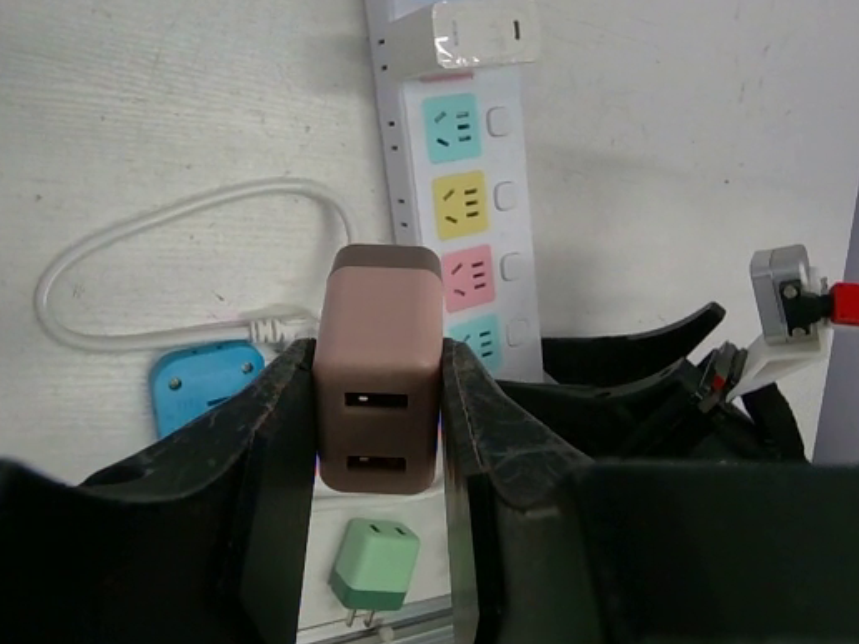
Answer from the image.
Query: Tearing strips off a print of this image starting at its bottom, which of the white adapter or the power strip is torn away first?
Result: the power strip
Query: If your eyes travel down the frame, which of the brown plug or the white adapter is the final one they meet?
Result: the brown plug
Query: If the items were listed from top to bottom as they appear in the image, would the brown plug come before the power strip?
Result: no
